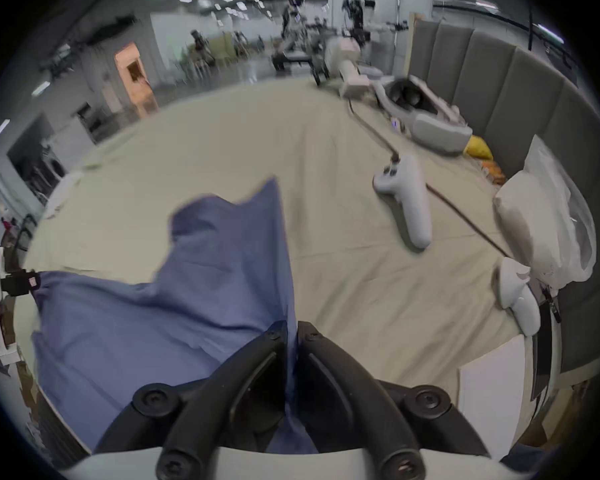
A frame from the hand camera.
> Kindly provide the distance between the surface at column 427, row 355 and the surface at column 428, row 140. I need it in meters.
0.353 meters or so.
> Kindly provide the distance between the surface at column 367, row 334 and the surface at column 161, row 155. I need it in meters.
0.488 meters or so.
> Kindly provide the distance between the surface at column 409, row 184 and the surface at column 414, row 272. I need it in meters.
0.101 meters or so.
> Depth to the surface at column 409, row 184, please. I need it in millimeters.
The camera is 194 millimeters from the surface at column 409, row 184.
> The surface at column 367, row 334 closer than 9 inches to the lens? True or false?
True
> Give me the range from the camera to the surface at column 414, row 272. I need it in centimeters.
The depth is 17.6 centimeters.
